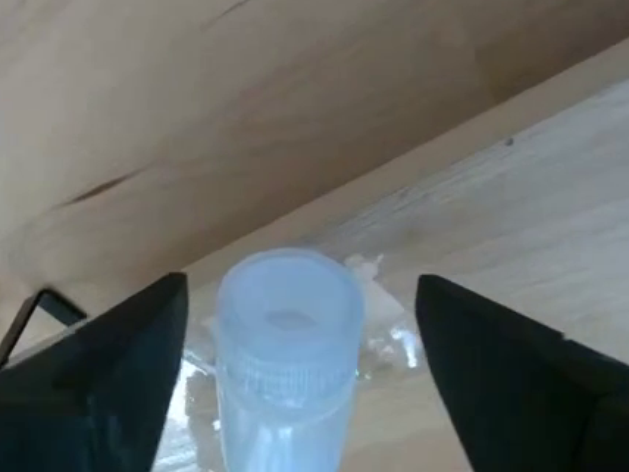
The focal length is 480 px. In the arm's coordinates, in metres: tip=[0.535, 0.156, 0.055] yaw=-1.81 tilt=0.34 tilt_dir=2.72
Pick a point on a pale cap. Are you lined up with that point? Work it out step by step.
Pale cap: at (287, 350)
Where the gripper would land: (307, 291)
Offset right in the picture ≈ -0.004 m
Offset up in the picture ≈ -0.001 m
Picture right, in the arm's axes = (cos(yaw), sin(yaw)) = (cos(-1.81), sin(-1.81)) = (-0.237, -0.972)
Picture up, in the arm's axes = (-sin(yaw), cos(yaw)) = (0.972, -0.237)
Move = offset right × picture right + offset up × picture up = -0.004 × (-0.237, -0.972) + (-0.001) × (0.972, -0.237) = (0.000, 0.004) m
Goal = tip + move = (0.535, 0.156) + (0.000, 0.004) = (0.535, 0.160) m
Distance to move = √(0.000² + 0.004²) = 0.004 m
Lined up (within 0.02 m)? 0.004 < 0.02, so yes
